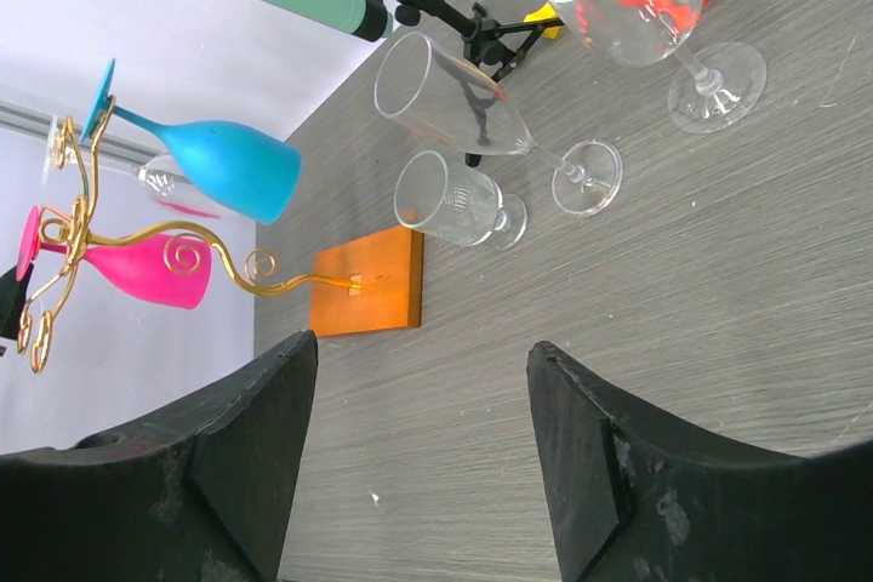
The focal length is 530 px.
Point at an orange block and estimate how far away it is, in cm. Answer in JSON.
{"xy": [378, 260], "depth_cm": 62.7}
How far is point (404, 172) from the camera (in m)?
0.462
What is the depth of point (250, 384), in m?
0.105
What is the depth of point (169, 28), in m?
0.714
